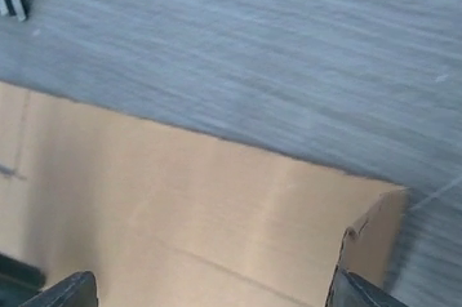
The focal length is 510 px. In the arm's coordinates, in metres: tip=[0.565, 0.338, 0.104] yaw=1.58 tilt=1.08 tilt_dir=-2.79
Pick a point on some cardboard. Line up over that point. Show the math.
Cardboard: pixel (208, 237)
Going straight down, the gripper lands at: (314, 277)
Gap right in the picture ≈ -0.055 m
Gap up in the picture ≈ 0.019 m
Picture right, in the arm's axes = (cos(yaw), sin(yaw)) = (cos(1.58), sin(1.58)) = (-0.009, 1.000)
Picture up, in the arm's axes = (-sin(yaw), cos(yaw)) = (-1.000, -0.009)
Move = gap right * picture right + gap up * picture up = -0.055 * (-0.009, 1.000) + 0.019 * (-1.000, -0.009) = (-0.019, -0.055) m
New position = tip + move = (0.565, 0.338) + (-0.019, -0.055) = (0.546, 0.283) m
Length of the move = sqrt((-0.019)^2 + (-0.055)^2) = 0.058 m
Lined up already (within 0.02 m)? 0.058 >= 0.02, so no
